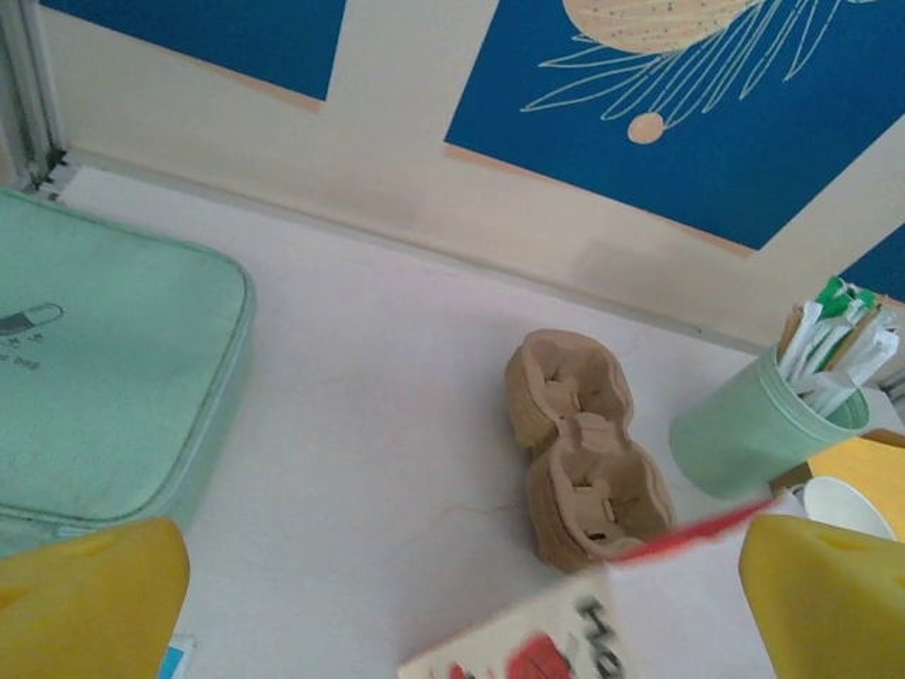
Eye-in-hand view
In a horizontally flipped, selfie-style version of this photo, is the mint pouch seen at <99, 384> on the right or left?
Right

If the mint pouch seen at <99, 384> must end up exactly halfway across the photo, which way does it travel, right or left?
Right

